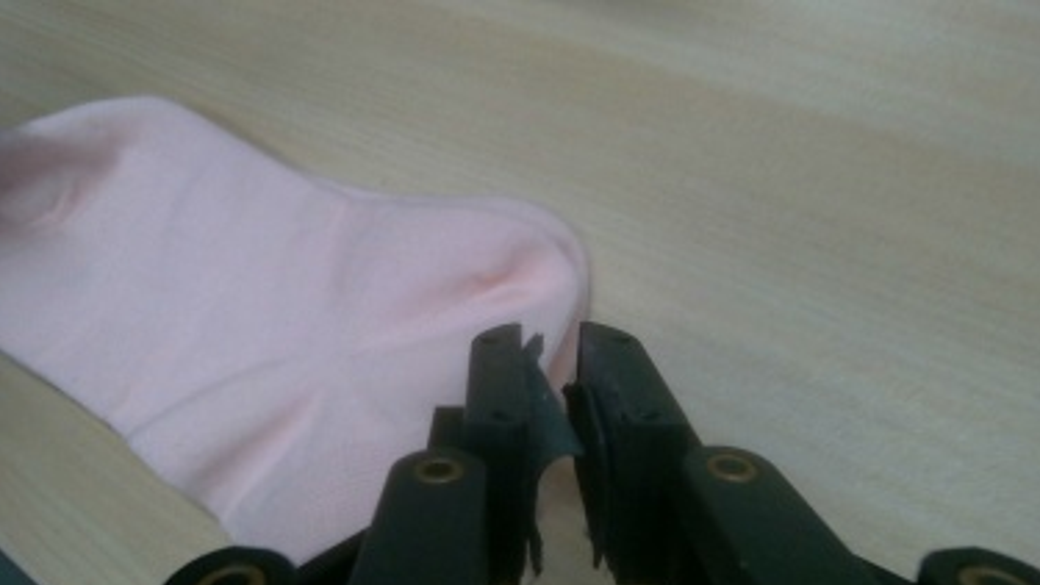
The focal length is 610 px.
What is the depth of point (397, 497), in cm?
6.4
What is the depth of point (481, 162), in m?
0.16
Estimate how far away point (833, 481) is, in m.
0.12
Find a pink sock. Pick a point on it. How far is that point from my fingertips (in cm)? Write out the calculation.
Where the fingertips would meet: pixel (543, 367), depth ≈ 11.2 cm
Pink sock: pixel (248, 303), depth ≈ 15.9 cm
Forward = object depth − fingertip depth = 15.9 − 11.2 = 4.7 cm
Right of the fingertips ≈ -7.4 cm
Down from the fingertips ≈ -1.4 cm
Distance = √(forward² + right² + down²) = √(4.7² + (-7.4)² + (-1.4)²) = 8.9 cm
